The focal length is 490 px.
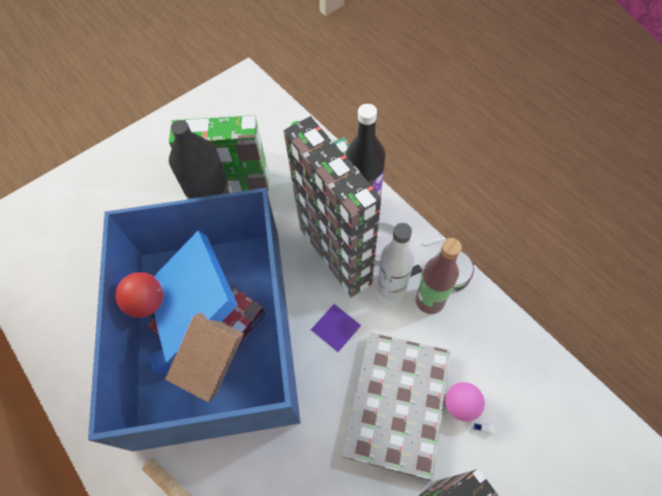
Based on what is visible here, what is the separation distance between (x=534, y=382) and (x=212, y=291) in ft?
1.974

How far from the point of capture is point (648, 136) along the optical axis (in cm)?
228.6

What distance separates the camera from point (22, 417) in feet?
3.016

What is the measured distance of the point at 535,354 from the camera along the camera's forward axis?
927 mm

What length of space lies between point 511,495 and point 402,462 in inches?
7.43

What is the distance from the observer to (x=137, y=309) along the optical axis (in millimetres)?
825

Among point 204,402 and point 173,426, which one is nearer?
point 173,426

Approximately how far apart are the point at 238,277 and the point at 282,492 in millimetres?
414

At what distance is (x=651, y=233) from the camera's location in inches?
80.80

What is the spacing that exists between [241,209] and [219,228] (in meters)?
0.082

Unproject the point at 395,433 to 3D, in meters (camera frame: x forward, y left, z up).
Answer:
(0.842, -0.111, -0.318)

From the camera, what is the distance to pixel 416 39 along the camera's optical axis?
8.648 ft

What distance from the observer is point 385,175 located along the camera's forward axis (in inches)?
87.84

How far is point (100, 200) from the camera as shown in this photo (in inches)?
44.13

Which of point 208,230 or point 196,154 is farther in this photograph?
point 208,230

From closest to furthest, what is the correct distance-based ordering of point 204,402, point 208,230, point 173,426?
point 173,426, point 204,402, point 208,230

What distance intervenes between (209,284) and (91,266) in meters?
0.381

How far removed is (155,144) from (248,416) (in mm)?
739

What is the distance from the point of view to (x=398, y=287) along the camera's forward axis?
36.63 inches

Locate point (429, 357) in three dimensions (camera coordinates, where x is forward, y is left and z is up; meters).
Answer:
(0.901, -0.181, -0.200)

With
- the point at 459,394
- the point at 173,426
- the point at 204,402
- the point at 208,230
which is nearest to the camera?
the point at 173,426

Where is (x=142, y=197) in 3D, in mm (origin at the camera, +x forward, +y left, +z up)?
(1121, 430, 114)

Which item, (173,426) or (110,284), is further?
(110,284)
